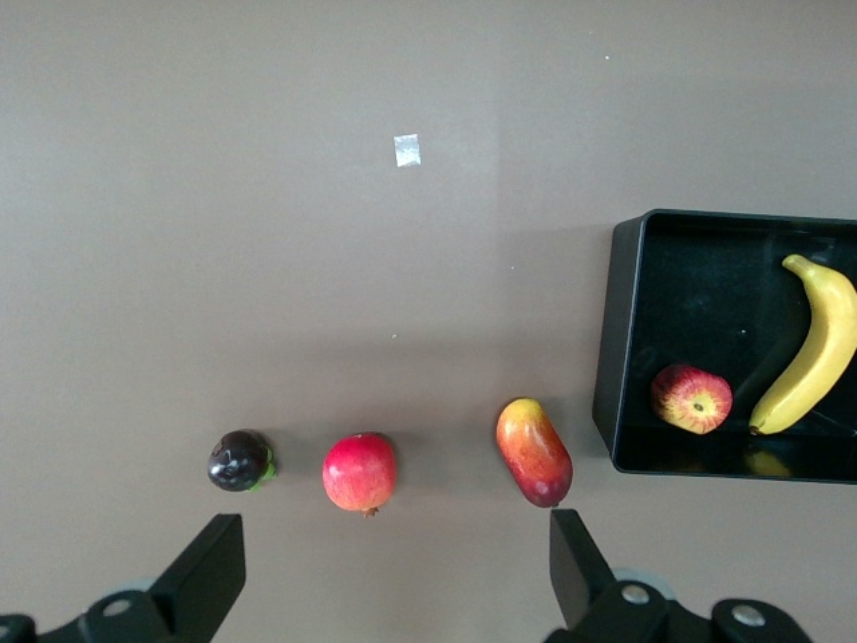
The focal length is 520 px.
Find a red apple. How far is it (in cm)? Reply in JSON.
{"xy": [691, 398], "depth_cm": 50.5}
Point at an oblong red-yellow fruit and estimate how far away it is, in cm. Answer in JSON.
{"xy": [533, 452], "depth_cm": 52.5}
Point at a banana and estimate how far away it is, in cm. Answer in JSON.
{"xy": [825, 354], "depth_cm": 52.3}
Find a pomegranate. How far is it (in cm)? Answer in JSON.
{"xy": [358, 472], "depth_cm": 52.1}
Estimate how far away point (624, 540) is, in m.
0.603
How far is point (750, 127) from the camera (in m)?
0.519
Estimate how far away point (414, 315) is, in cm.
55.5
